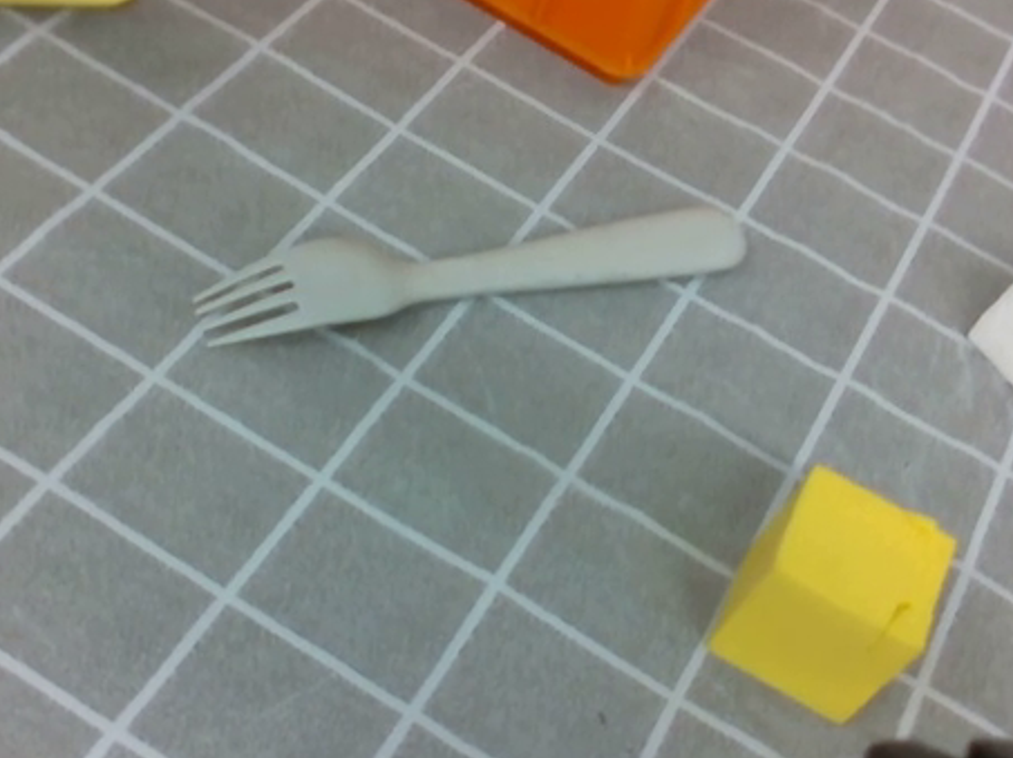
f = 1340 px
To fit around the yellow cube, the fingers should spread 41 millimetres.
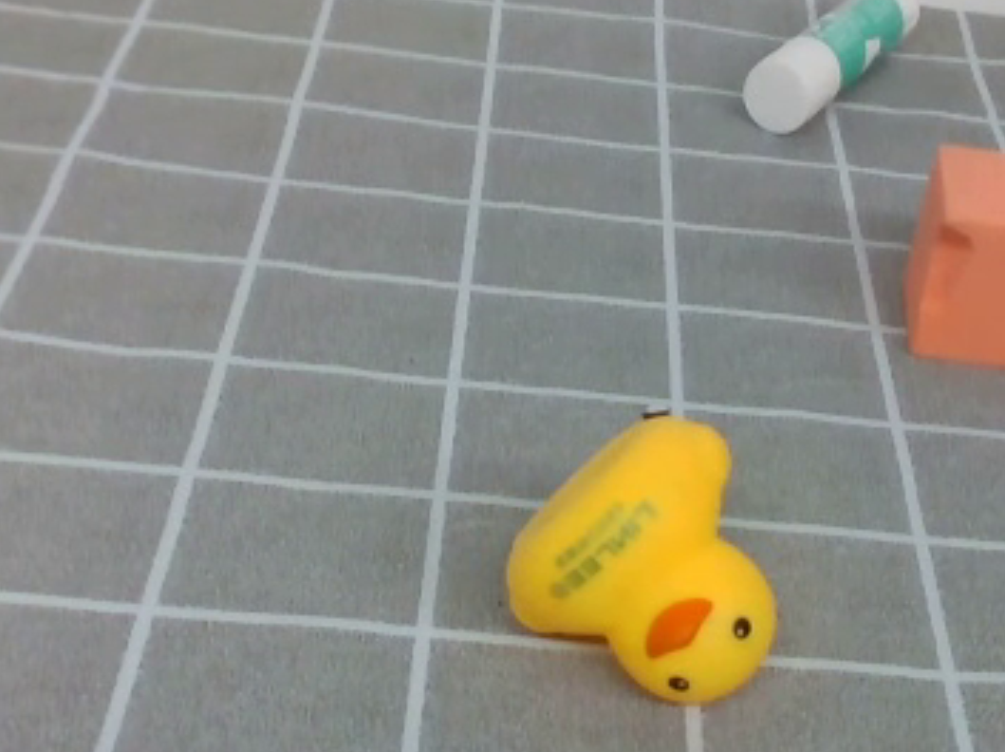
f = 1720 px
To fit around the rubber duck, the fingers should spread 45 millimetres.
